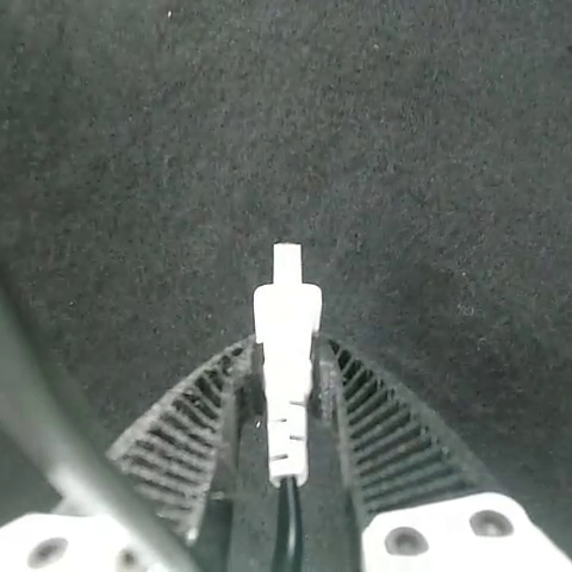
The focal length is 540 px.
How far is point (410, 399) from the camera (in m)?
0.10
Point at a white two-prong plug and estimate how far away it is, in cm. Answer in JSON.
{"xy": [286, 312], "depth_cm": 12.9}
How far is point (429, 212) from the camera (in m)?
0.19
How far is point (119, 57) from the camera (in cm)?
19.4
